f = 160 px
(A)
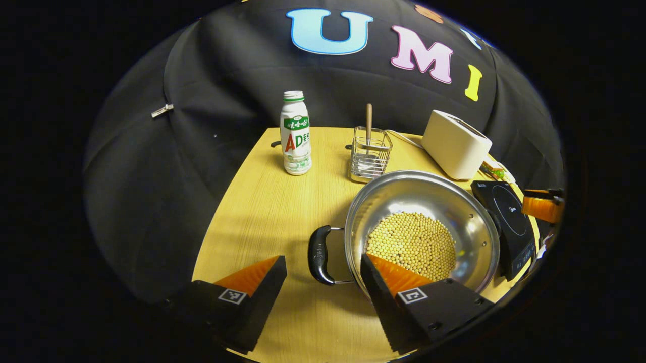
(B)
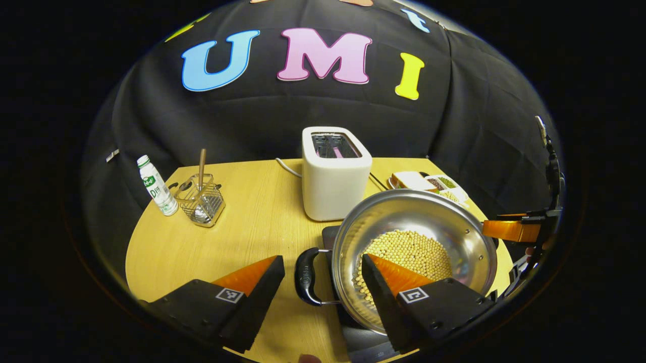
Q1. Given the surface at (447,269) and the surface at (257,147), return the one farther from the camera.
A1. surface at (257,147)

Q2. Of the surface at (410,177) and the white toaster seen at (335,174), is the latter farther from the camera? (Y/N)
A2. N

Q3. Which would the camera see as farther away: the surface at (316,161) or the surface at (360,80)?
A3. surface at (360,80)

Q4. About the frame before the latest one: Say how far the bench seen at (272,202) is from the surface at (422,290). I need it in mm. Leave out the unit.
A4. 278

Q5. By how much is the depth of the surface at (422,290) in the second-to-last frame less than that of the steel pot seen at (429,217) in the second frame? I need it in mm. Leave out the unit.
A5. 181

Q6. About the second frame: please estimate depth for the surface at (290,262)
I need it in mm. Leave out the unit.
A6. 276

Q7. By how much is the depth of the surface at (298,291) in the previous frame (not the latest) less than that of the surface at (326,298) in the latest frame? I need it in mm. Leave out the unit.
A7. 44

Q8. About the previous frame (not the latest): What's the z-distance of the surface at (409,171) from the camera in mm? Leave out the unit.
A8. 253

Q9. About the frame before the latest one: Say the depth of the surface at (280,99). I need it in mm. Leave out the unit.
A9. 520

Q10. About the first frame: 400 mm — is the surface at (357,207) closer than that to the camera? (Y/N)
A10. Y

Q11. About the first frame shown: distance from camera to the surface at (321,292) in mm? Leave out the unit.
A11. 172

